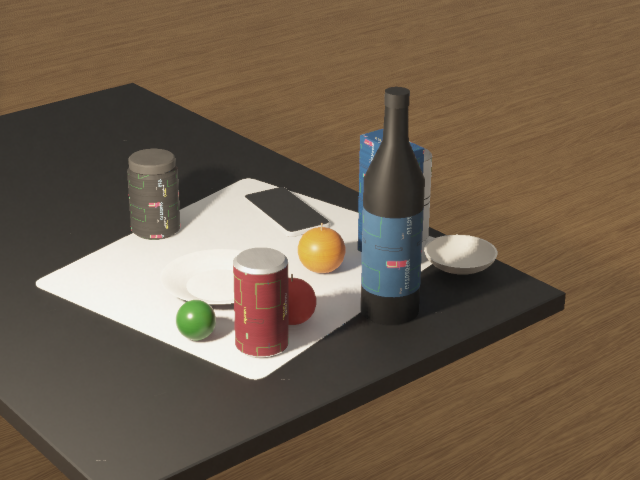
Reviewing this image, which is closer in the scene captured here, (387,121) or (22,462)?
(387,121)

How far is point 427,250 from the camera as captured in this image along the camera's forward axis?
1.790 meters

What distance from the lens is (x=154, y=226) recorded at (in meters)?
1.841

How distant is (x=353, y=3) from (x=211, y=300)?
12.772ft

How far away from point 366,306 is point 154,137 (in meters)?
0.705

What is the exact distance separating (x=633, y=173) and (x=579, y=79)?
0.834 meters

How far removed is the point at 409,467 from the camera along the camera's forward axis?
2.538 meters

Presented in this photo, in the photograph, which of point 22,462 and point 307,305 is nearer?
point 307,305

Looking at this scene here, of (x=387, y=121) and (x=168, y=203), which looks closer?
(x=387, y=121)

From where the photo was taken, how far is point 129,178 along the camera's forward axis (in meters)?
1.827

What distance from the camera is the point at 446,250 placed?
1.817 m

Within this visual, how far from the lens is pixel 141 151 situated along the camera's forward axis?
185.0 cm

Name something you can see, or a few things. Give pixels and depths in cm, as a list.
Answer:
- phone (285, 211): 192.8 cm
- jar (153, 194): 181.9 cm

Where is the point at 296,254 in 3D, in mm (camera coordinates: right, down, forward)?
(-33, 20, 1820)

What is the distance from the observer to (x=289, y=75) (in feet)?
15.109

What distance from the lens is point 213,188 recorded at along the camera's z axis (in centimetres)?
202.4

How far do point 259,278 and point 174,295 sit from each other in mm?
197

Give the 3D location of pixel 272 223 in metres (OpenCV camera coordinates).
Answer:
(-0.070, -0.024, 1.902)
